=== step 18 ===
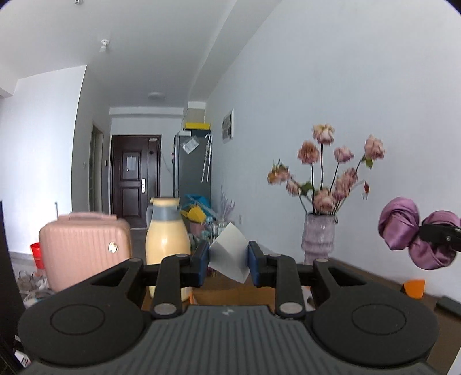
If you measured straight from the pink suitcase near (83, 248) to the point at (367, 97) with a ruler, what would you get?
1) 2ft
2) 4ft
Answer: 2)
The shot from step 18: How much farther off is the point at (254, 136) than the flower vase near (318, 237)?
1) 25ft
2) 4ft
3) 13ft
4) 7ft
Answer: 2)
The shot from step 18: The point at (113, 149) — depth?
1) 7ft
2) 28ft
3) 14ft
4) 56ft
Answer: 3)
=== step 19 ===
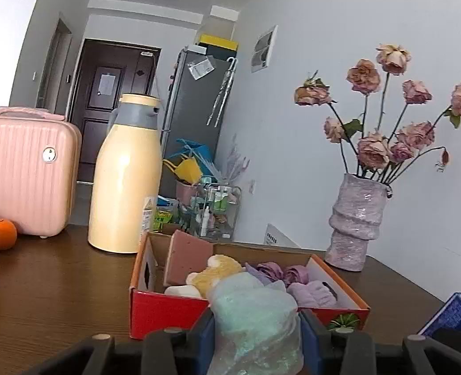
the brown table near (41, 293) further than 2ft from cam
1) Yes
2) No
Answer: 2)
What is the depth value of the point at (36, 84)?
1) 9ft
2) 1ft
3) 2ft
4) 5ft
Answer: 1)
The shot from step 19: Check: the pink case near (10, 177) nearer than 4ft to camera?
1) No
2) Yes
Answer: 2)
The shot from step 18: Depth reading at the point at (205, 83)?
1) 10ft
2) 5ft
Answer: 1)
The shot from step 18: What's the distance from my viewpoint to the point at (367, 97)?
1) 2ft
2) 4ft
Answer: 1)
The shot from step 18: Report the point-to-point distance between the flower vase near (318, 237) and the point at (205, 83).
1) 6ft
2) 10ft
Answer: 2)
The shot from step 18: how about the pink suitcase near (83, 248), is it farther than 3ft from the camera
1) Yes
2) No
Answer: 2)
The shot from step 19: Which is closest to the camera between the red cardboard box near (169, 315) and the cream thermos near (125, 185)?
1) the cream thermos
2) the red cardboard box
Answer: 2)
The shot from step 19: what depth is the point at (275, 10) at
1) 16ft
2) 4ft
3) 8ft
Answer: 3)
